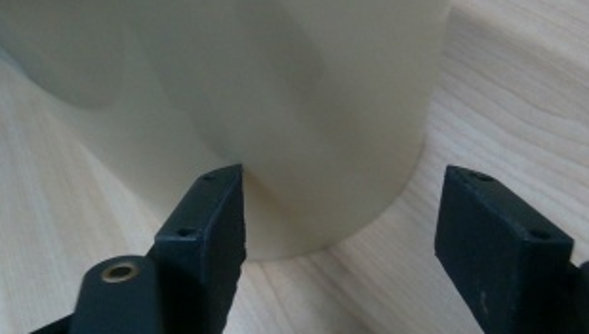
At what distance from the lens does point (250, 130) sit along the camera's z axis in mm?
98

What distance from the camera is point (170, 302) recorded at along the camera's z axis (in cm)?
7.0

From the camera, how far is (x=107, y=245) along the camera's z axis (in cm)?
17.7

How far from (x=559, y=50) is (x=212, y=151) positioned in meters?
0.182

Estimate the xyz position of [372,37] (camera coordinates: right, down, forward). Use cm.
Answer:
(1.9, -3.1, 9.9)

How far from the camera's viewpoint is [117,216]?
0.185m

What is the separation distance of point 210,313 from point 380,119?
0.076m

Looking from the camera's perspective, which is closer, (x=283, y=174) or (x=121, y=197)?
(x=283, y=174)

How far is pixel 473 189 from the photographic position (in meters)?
0.082

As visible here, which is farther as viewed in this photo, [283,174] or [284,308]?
[284,308]

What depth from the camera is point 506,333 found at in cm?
7.0

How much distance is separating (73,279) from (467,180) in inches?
6.25

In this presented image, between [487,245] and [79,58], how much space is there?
9.0 cm

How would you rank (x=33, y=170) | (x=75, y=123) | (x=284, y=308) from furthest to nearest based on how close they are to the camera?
(x=33, y=170)
(x=284, y=308)
(x=75, y=123)

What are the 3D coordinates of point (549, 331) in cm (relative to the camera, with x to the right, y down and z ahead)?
(4.4, 2.8, 6.9)

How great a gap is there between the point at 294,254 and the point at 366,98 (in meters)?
0.069

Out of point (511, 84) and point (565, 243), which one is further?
point (511, 84)

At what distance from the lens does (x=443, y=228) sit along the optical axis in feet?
0.307

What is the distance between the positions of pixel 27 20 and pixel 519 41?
0.670ft

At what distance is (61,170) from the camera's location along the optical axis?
21.1cm

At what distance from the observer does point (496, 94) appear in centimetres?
18.4

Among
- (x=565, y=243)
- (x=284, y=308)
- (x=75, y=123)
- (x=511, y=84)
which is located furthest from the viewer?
(x=511, y=84)

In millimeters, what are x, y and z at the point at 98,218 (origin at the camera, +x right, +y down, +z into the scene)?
(-88, 23, 187)
